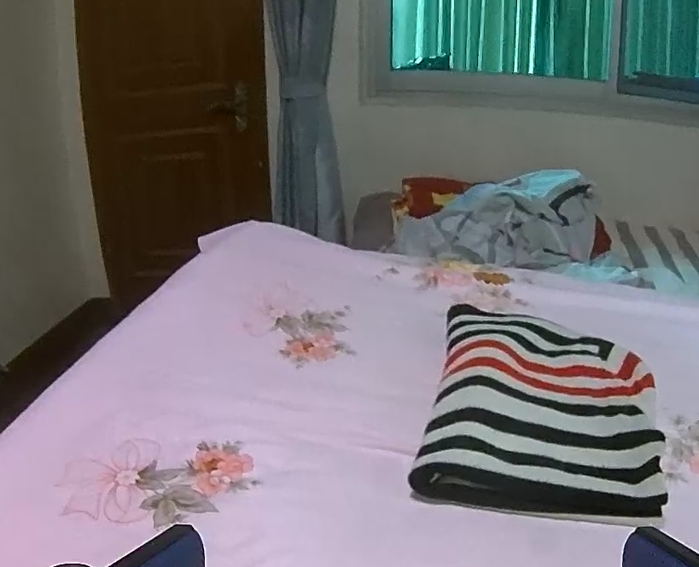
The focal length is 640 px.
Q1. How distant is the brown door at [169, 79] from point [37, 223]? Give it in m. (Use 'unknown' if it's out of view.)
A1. Roughly 0.76 m.

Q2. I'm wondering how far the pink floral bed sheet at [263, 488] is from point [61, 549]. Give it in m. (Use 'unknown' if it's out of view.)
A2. 0.18 m

